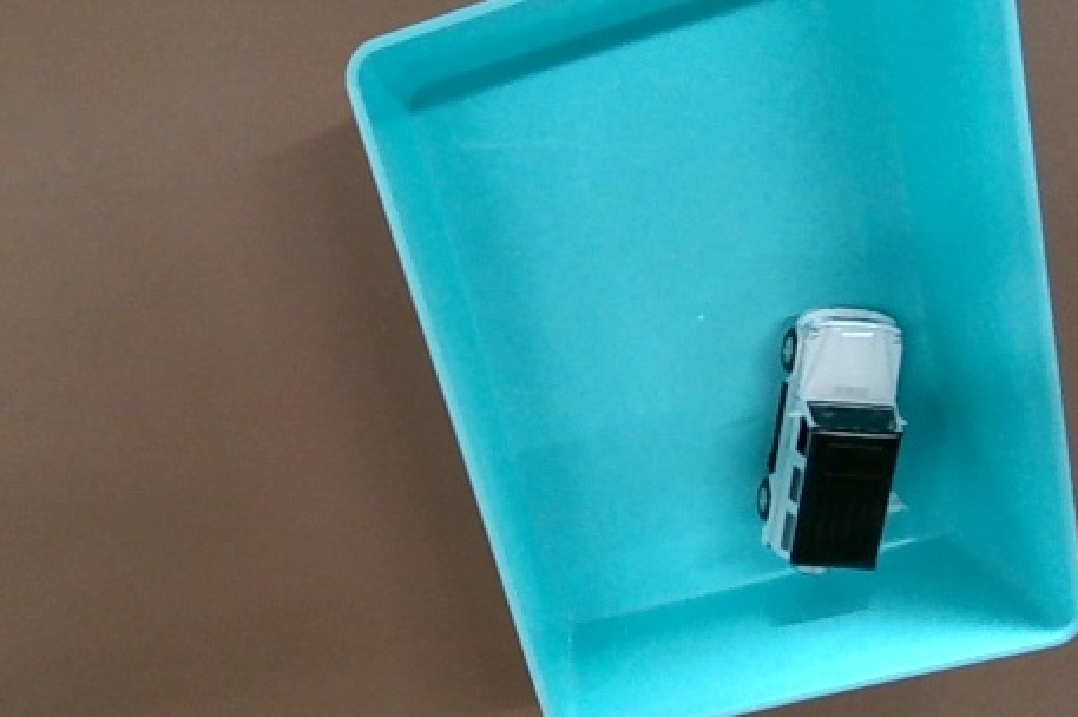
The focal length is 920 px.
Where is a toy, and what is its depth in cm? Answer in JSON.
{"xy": [826, 487], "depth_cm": 43.3}
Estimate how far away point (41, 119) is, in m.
0.449
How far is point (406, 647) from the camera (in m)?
0.524
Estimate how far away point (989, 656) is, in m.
0.400
